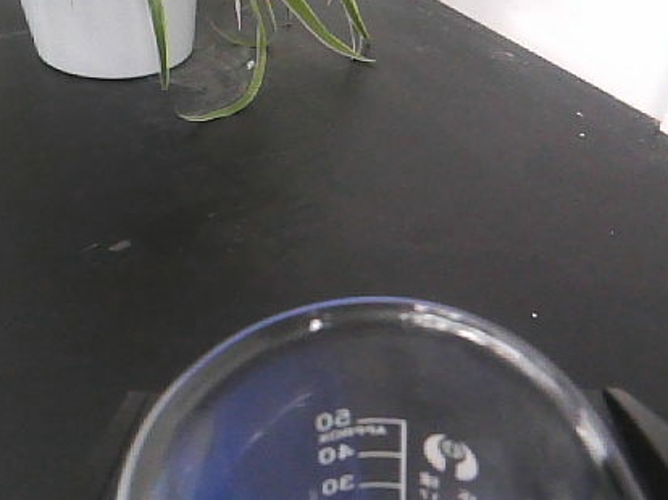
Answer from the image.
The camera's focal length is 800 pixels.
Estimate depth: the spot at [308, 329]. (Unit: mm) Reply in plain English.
I'd estimate 120 mm.

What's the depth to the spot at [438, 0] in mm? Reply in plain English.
The spot at [438, 0] sits about 938 mm away.

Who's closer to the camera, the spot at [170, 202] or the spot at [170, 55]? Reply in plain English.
It looks like the spot at [170, 202] is nearer.

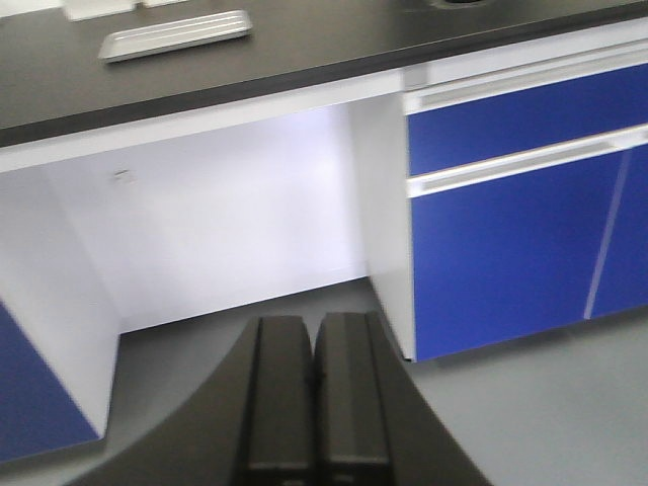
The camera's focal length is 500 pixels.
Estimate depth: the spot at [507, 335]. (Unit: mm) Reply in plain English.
I'd estimate 1060 mm.

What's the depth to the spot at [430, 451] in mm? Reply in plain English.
The spot at [430, 451] sits about 72 mm away.

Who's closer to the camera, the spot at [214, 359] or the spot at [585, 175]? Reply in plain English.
It looks like the spot at [585, 175] is nearer.

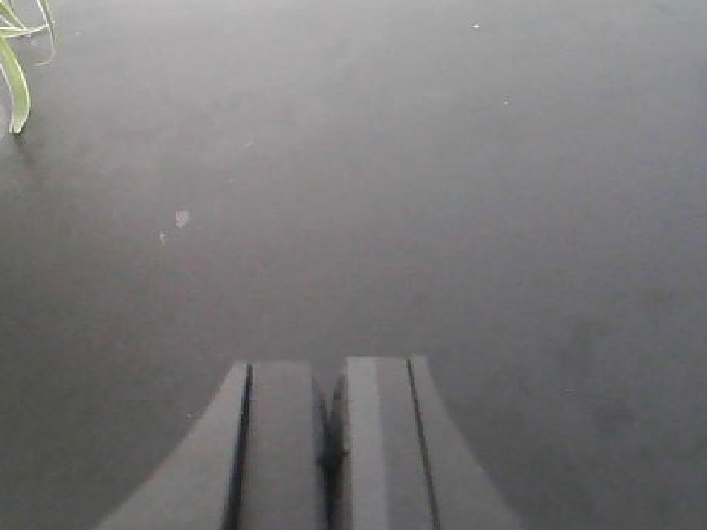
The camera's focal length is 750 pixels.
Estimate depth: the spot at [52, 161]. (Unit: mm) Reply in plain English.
I'd estimate 459 mm.

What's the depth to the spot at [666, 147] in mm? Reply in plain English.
The spot at [666, 147] sits about 395 mm away.

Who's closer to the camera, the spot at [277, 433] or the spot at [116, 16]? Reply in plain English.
It looks like the spot at [277, 433] is nearer.

